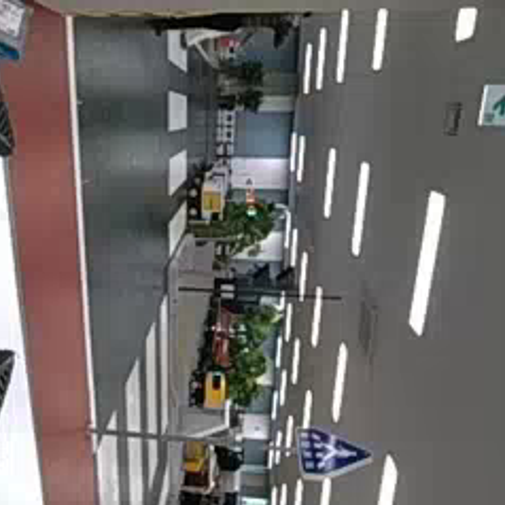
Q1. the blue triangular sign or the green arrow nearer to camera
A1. the green arrow

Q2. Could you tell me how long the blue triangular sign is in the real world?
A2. approx. 0.49m

